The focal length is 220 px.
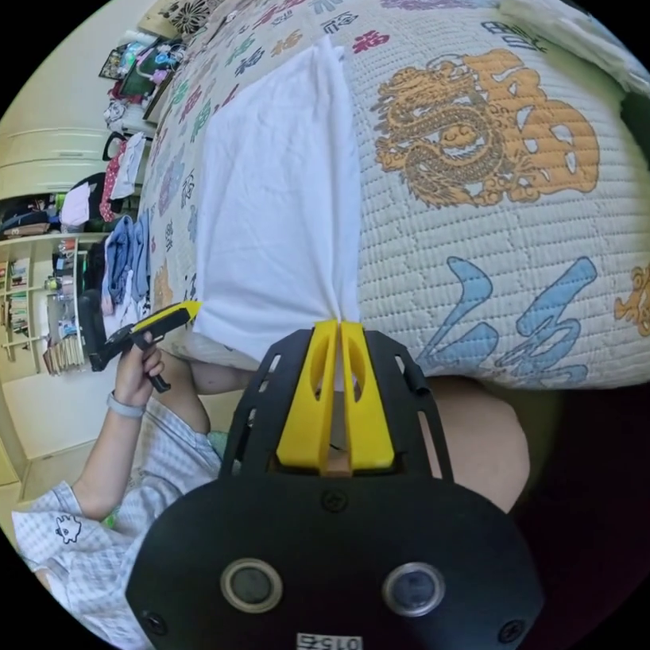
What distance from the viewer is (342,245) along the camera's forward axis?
162 mm

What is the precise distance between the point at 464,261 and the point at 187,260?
404 mm

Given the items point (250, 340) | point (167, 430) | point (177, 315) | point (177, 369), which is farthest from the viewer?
point (177, 369)

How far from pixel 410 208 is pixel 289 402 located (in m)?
0.139

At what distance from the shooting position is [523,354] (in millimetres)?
109

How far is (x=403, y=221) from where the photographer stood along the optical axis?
136 millimetres

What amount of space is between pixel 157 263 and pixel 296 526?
0.631 metres

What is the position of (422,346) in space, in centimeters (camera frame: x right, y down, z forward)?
(6.6, 1.5, 14.2)

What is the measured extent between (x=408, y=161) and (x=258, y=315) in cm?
18.7

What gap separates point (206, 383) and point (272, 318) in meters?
0.488

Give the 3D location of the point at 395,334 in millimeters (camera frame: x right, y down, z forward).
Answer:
(49, 6, 150)

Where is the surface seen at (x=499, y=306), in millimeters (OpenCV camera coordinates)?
(104, -12, 109)

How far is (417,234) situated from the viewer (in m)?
0.132

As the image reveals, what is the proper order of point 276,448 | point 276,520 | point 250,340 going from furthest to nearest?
1. point 250,340
2. point 276,448
3. point 276,520

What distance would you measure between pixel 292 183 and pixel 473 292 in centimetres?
17.5

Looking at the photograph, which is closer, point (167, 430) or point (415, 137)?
point (415, 137)

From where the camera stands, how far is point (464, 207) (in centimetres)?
11.2

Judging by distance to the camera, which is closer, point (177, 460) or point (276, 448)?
point (276, 448)

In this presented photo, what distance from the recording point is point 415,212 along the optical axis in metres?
0.131

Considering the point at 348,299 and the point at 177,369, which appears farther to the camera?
the point at 177,369

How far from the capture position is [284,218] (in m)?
0.189

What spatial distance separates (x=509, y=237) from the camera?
0.100m

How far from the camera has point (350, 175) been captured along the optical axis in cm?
15.3
